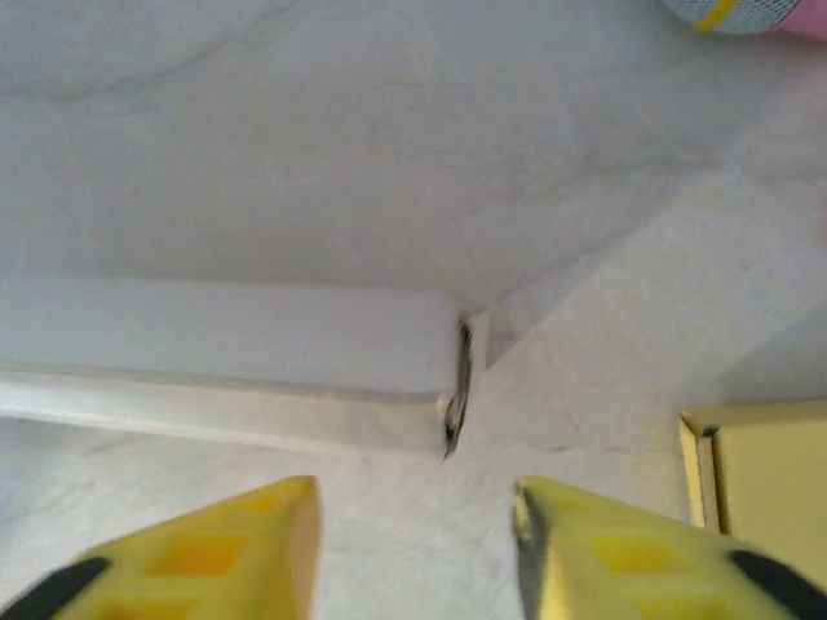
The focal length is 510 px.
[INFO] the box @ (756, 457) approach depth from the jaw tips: 7 cm
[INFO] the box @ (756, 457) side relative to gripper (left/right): Right
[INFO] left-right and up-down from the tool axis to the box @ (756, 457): Right: 12 cm, down: 5 cm
